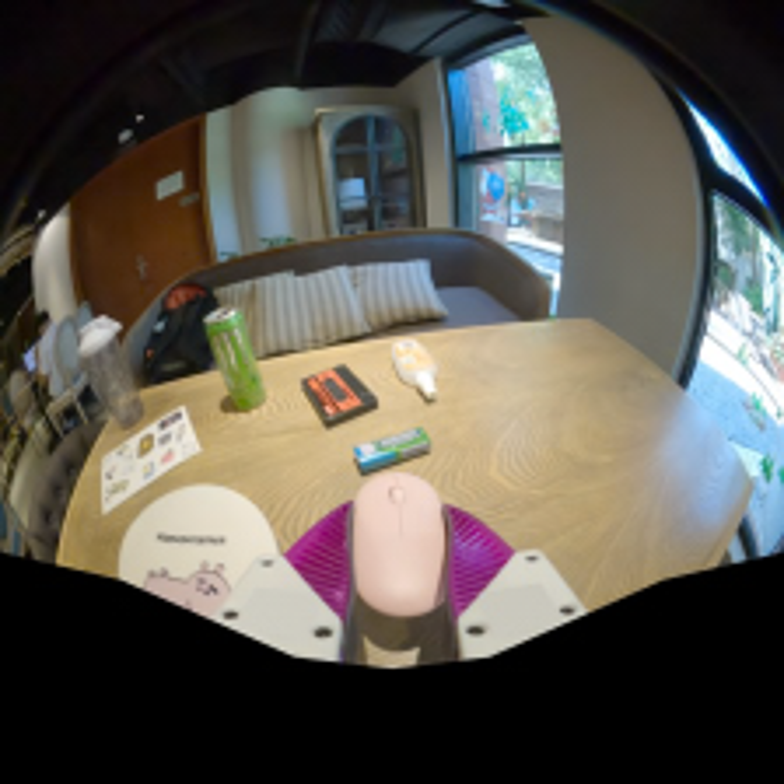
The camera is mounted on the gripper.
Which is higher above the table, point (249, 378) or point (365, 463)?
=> Point (249, 378) is higher.
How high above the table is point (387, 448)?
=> Its height is 2.1 cm.
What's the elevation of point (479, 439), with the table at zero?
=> It's 0.0 cm up.
